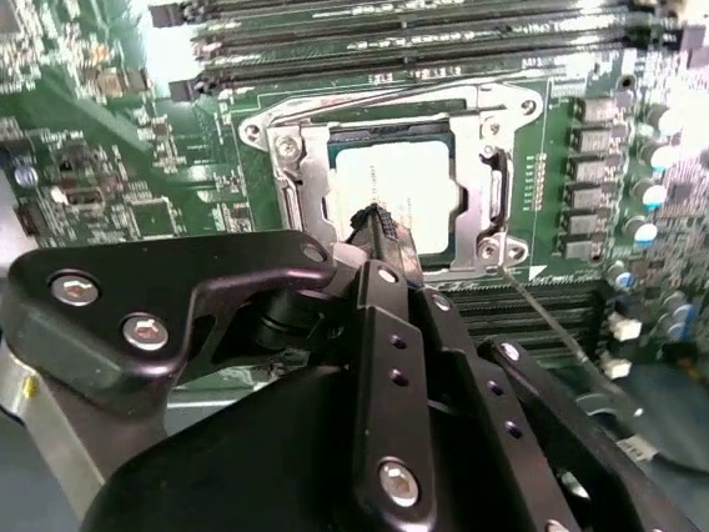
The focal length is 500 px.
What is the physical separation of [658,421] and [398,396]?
0.172 meters

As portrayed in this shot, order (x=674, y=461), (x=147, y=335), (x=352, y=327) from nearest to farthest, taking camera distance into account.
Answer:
1. (x=147, y=335)
2. (x=352, y=327)
3. (x=674, y=461)

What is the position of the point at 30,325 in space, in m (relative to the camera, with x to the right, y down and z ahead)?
(-0.045, 0.008, 0.067)

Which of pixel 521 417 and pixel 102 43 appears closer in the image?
pixel 521 417

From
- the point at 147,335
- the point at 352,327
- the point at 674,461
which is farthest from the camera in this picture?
the point at 674,461

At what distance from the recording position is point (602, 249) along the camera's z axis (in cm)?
19.6

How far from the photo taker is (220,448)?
0.215 feet

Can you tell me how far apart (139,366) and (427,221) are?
131 millimetres

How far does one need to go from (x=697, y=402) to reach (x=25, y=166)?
0.282 metres

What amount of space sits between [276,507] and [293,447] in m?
0.010

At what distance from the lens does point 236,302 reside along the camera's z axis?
9.9 centimetres

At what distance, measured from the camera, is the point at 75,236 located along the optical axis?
0.196 meters

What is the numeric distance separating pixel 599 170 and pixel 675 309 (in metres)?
0.075

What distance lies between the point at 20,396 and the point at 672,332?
0.226 metres

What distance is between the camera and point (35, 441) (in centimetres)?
7.3

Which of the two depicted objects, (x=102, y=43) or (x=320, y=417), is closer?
(x=320, y=417)

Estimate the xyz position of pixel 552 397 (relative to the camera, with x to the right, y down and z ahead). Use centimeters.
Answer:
(4.5, 3.0, 11.3)

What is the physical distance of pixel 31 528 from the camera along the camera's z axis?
18.3cm

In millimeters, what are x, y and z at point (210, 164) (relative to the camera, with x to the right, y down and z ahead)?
(-53, -37, 180)

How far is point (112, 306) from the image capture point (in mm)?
73

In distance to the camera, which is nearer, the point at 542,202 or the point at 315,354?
the point at 315,354

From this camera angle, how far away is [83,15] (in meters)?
0.156

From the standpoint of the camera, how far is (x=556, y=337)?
0.215 metres
